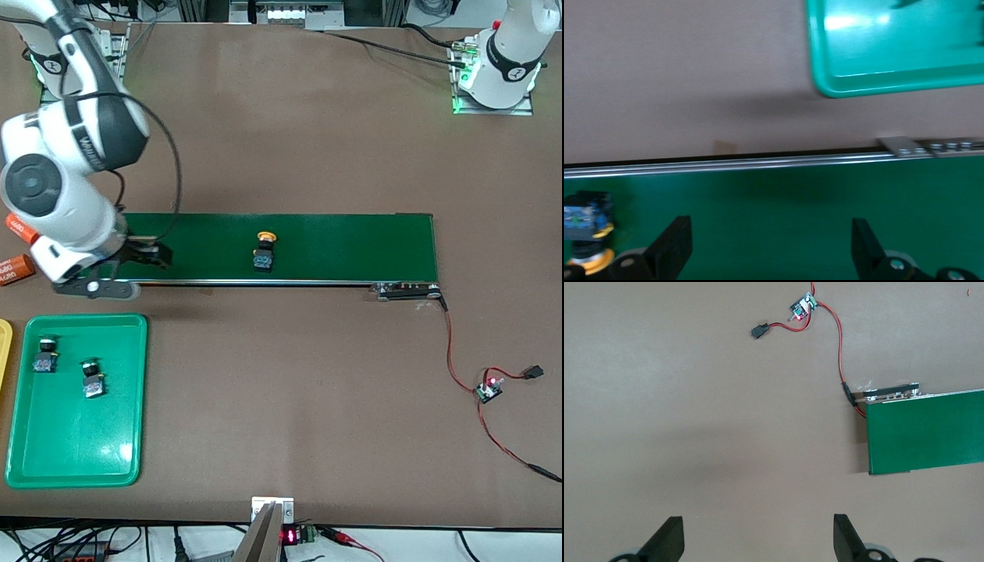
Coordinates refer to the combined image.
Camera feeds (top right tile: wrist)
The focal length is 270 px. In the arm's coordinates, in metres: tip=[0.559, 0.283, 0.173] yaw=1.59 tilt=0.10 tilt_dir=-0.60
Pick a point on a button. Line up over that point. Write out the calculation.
Button: pixel (585, 234)
Going straight down, the gripper lands at: (786, 165)
Error right in the picture ~ -0.207 m
Error up in the picture ~ -0.071 m
Picture right, in the arm's axes = (cos(yaw), sin(yaw)) = (cos(1.59), sin(1.59)) = (-0.019, 1.000)
Picture up, in the arm's axes = (-sin(yaw), cos(yaw)) = (-1.000, -0.019)
Move = error right * picture right + error up * picture up = -0.207 * (-0.019, 1.000) + (-0.071) * (-1.000, -0.019) = (0.075, -0.206) m
Goal = tip + move = (0.559, 0.283) + (0.075, -0.206) = (0.634, 0.077) m
Distance to move = sqrt(0.075**2 + (-0.206)**2) = 0.219 m
Lined up to begin with (within 0.02 m)? 0.219 >= 0.02, so no
